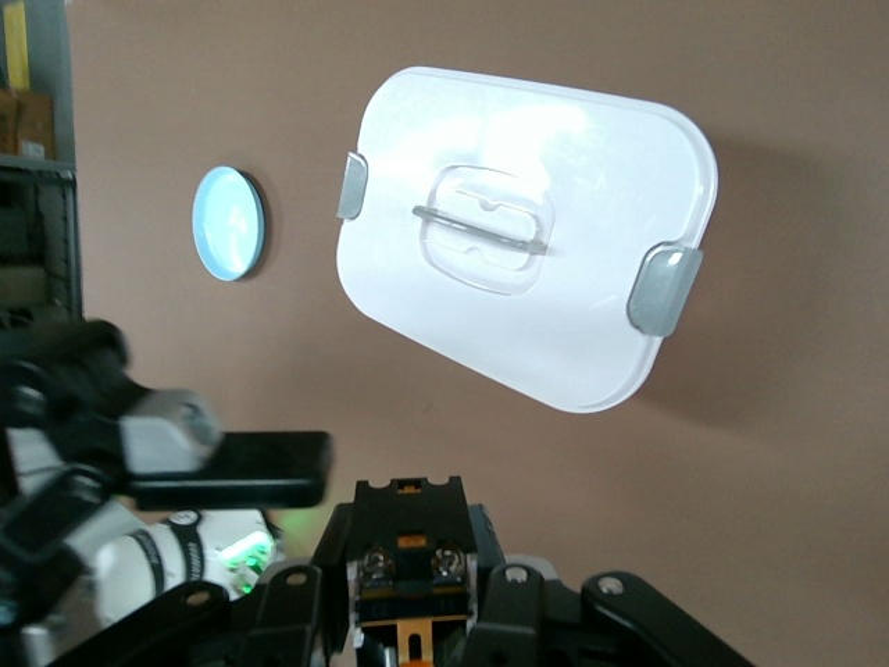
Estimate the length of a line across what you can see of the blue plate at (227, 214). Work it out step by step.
True size ~ 18.4 cm
Edges: (228, 167), (228, 280)
Apparent size = 280 - 167 = 113 px
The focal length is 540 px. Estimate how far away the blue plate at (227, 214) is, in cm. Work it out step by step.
Distance = focal length * true size / apparent size = 540 * 18.4 / 113 = 87.9 cm
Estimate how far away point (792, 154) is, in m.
0.452
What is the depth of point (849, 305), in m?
0.442
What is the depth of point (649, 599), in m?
0.106
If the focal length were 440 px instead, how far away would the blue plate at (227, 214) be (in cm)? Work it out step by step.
Distance = focal length * true size / apparent size = 440 * 18.4 / 113 = 71.6 cm
